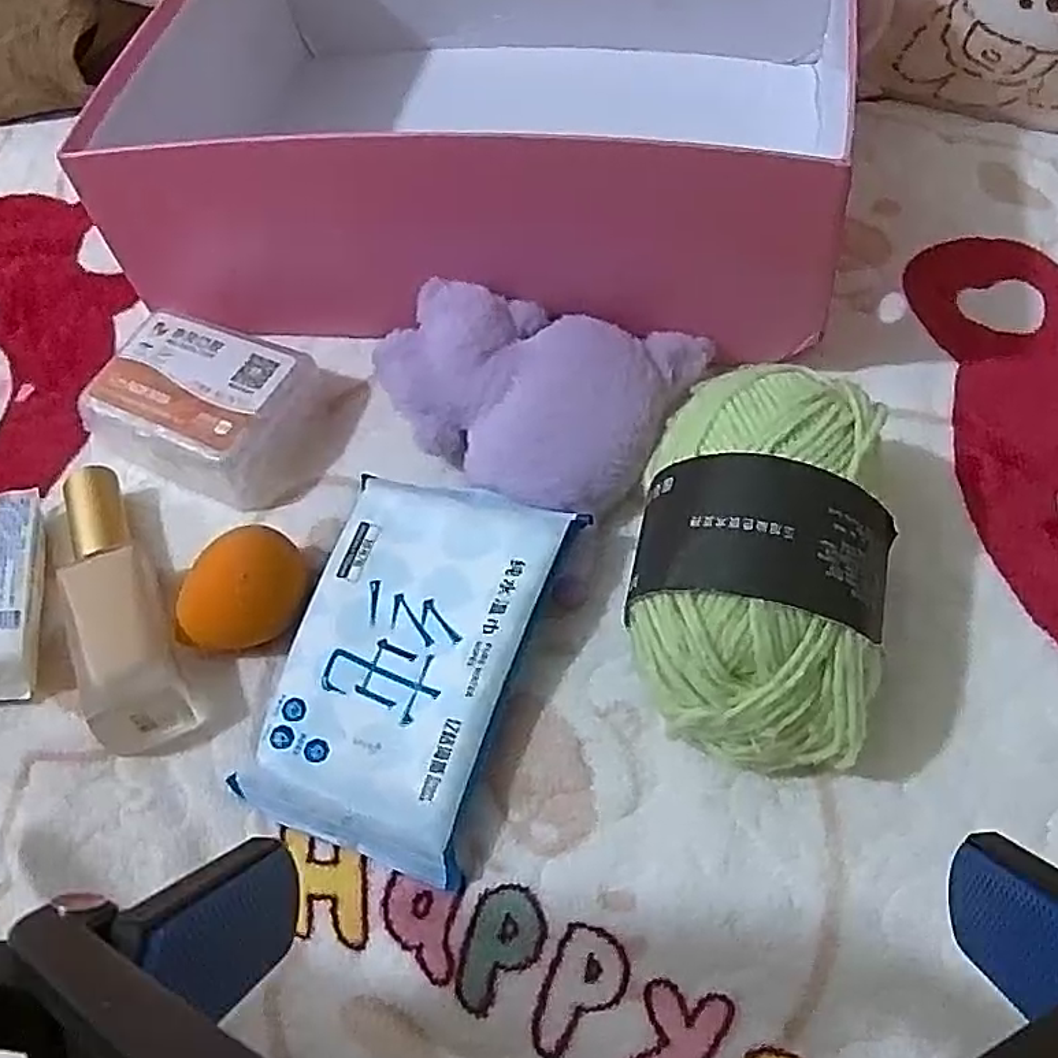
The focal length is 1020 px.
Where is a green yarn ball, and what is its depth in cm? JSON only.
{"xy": [758, 567], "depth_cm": 26.8}
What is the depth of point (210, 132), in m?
0.403
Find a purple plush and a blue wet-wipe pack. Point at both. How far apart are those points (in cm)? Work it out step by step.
Purple plush: pixel (533, 396), depth ~ 33.6 cm
Blue wet-wipe pack: pixel (409, 669), depth ~ 31.2 cm
Offset across the image ~ 9.7 cm
Depth offset = 33.6 - 31.2 = 2.4 cm
Total distance = sqrt(offset across the image**2 + depth offset**2) = sqrt(9.7**2 + 2.4**2) = 10.0 cm
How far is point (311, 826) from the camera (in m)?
0.301
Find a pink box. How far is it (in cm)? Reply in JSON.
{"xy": [485, 238], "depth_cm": 33.2}
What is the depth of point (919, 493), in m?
0.351
